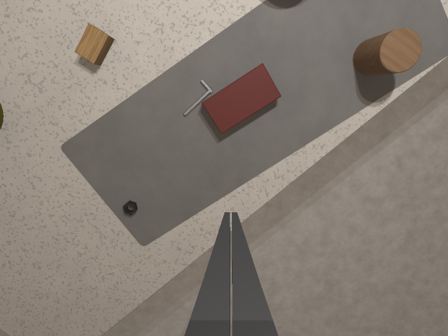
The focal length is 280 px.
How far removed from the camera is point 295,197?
1344mm

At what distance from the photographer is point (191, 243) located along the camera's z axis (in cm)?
48.3

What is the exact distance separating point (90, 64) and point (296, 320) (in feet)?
5.243

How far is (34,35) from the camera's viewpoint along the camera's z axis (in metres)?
0.394

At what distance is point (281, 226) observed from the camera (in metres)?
1.381

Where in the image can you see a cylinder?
(388,53)

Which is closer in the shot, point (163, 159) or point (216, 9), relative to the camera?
point (216, 9)

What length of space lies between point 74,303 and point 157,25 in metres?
0.489

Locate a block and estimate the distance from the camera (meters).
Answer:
(241,98), 0.394 meters

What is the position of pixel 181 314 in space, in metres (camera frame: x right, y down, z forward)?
(-0.221, 0.771, 1.503)

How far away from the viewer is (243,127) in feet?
1.416

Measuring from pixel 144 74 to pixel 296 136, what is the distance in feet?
0.807

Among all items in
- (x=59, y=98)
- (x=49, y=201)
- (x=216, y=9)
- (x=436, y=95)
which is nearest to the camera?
(x=216, y=9)

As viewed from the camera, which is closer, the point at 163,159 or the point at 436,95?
the point at 163,159

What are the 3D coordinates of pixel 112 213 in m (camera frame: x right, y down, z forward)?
(-0.183, 0.074, 0.465)

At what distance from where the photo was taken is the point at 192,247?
48.5 centimetres

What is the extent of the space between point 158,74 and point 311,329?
5.355 ft

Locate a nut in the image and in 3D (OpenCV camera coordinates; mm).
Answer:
(129, 211), at (-153, 70, 459)

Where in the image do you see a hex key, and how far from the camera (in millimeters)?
(200, 98), 414 millimeters

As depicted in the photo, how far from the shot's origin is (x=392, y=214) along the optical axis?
1.378 m

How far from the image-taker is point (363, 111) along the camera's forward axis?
1.411 feet
